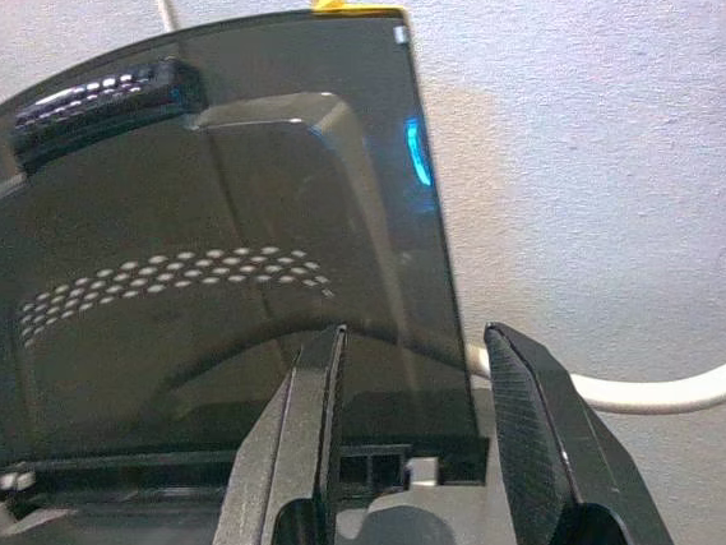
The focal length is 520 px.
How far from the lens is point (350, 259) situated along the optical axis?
333 mm

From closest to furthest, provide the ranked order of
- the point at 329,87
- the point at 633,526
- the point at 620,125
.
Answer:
the point at 633,526 < the point at 329,87 < the point at 620,125

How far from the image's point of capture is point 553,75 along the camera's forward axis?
1.445 ft

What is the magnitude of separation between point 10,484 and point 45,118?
292 mm

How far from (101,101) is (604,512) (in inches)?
14.81

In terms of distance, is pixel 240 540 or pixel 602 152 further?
pixel 602 152

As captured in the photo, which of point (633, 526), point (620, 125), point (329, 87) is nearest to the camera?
point (633, 526)

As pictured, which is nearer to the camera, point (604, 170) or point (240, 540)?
point (240, 540)

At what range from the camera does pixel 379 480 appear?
12.37 inches

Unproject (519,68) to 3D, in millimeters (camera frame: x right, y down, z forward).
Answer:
(135, -175, 441)

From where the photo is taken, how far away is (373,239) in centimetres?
32.7

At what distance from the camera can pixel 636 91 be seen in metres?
0.432

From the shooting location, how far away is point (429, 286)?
32.6 cm

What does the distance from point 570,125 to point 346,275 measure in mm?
259

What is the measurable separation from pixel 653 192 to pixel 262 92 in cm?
34.9

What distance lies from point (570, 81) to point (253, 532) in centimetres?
46.4

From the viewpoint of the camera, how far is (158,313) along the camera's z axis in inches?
15.47

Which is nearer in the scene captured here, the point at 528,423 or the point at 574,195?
the point at 528,423

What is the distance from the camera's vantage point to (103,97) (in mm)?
345

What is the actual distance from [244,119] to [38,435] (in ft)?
1.066

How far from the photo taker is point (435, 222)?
32.1 cm

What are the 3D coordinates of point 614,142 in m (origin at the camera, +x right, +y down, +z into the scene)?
(0.219, -0.114, 0.449)

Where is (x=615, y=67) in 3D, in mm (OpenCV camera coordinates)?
(212, -173, 432)
